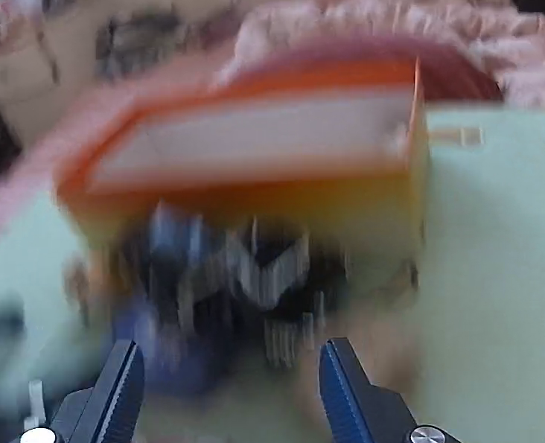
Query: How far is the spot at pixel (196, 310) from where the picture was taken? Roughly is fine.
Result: 20 cm
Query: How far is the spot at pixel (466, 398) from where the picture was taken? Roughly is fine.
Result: 17 cm
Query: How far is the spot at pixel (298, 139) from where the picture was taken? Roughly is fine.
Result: 36 cm
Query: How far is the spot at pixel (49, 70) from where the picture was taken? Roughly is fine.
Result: 126 cm
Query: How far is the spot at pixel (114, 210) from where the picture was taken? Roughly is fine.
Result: 28 cm
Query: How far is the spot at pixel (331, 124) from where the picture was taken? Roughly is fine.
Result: 35 cm
